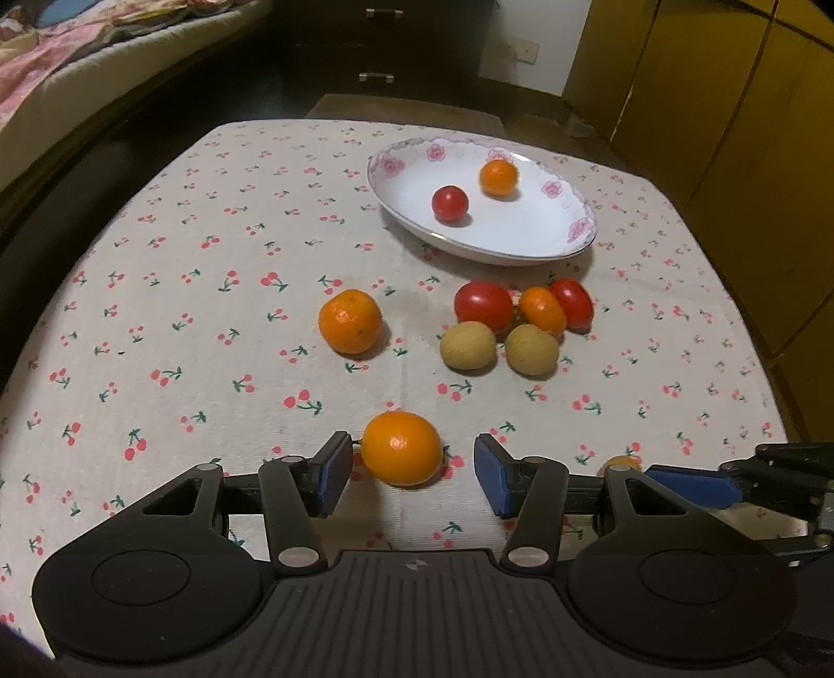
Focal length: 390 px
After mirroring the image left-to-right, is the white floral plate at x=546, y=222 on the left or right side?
left
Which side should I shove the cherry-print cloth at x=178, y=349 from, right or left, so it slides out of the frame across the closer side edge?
right
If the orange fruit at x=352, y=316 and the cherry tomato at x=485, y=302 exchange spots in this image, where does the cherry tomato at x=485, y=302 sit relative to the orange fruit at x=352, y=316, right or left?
left
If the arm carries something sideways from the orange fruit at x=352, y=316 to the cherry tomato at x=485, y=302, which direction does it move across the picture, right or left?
right
